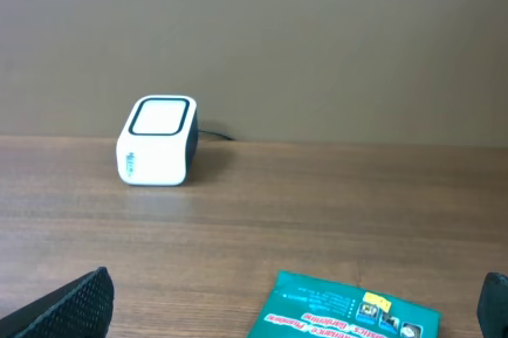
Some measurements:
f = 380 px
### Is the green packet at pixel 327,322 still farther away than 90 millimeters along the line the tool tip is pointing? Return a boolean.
True

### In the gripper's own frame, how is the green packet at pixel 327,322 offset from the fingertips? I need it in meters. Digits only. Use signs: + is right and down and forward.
0.022, 0.162, 0.131

